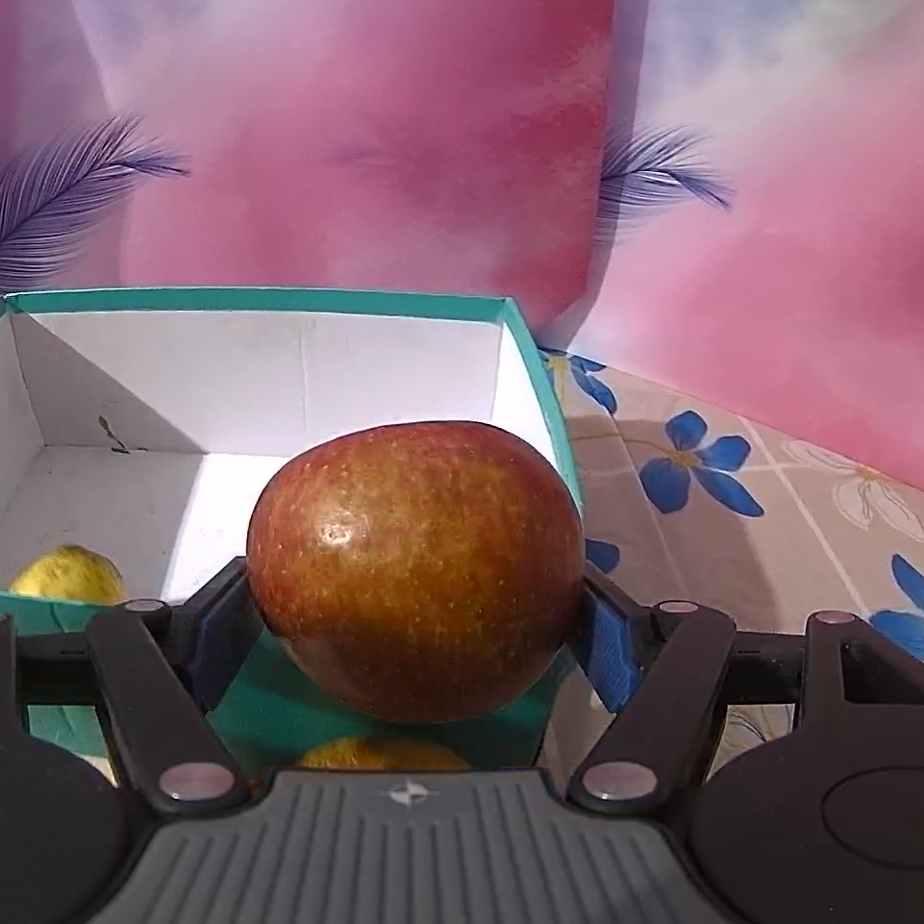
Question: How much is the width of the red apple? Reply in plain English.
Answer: The red apple measures 0.056 m across.

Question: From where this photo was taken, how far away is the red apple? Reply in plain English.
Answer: As far as I can tell, the red apple is 0.104 m from the camera.

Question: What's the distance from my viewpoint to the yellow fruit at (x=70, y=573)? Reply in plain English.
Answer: The yellow fruit at (x=70, y=573) sits 0.262 m from the camera.

